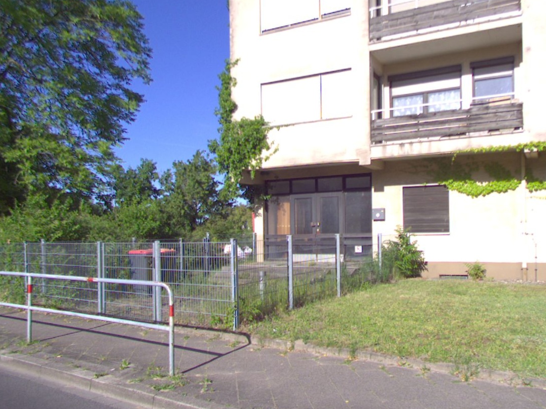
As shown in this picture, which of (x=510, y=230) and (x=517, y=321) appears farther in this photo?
(x=510, y=230)

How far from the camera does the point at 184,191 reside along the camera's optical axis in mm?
49054

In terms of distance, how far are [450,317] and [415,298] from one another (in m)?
2.64

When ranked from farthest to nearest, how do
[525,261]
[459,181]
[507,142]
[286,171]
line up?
[286,171] > [459,181] > [525,261] > [507,142]

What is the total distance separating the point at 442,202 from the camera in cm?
1403

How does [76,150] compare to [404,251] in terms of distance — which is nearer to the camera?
[404,251]

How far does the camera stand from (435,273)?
13.9 meters

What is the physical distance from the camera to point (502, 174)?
1317cm

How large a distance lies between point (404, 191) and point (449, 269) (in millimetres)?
2548

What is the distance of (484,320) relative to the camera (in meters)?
6.99

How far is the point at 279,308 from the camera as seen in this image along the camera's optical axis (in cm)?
790

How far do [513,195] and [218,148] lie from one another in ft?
28.7

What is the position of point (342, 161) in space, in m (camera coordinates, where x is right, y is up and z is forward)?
(1.96, 1.16, 14.12)

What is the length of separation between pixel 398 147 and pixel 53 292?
8.92m

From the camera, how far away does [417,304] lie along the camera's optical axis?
895cm

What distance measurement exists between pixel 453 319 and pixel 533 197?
719cm

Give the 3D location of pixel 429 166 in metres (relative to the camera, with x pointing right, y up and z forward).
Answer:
(4.46, 1.06, 14.21)

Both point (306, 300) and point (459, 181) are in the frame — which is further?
point (459, 181)

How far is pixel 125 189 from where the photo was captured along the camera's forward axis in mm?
50280

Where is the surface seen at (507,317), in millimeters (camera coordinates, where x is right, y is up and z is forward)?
(3568, -1663, 7404)

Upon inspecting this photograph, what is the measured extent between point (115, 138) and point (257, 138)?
5.54 meters

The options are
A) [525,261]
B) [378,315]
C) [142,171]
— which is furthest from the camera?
[142,171]

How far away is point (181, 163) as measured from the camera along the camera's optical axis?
1936 inches
